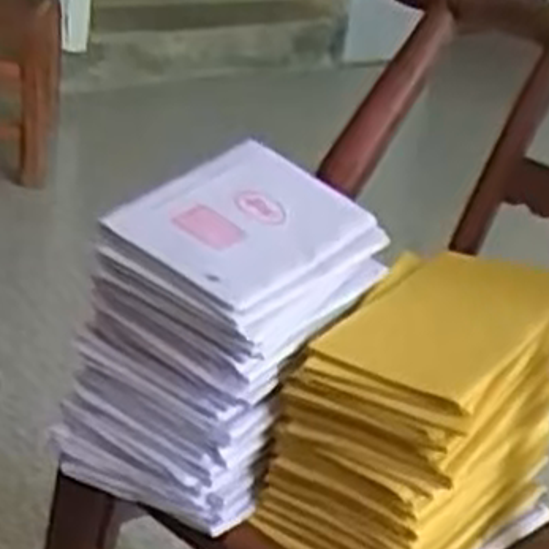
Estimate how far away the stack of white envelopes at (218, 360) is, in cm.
90.1
